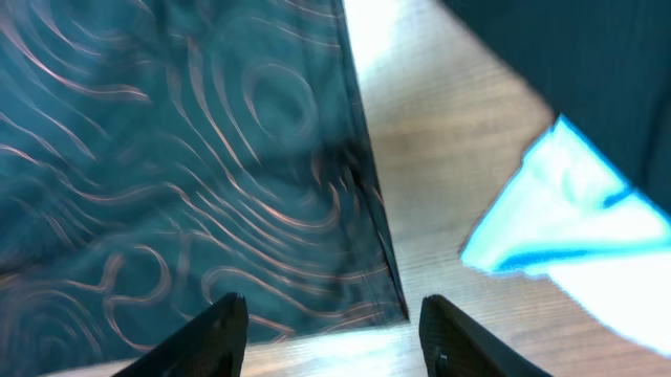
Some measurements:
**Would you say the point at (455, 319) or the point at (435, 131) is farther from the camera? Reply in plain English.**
Probably the point at (435, 131).

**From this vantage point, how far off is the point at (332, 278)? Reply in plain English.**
Roughly 23.6 centimeters from the viewpoint.

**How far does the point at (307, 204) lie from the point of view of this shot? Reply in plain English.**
22.1 centimeters, roughly.

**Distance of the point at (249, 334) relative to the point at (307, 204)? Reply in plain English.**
Approximately 11.9 centimeters.

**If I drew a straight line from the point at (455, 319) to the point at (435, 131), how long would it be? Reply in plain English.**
I get 14.2 centimeters.

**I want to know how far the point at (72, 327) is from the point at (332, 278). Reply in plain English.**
Looks like 22.5 centimeters.

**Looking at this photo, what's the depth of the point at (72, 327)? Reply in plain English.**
Its depth is about 27.8 centimeters.

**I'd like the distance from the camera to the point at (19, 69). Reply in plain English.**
Depth: 21.5 centimeters.

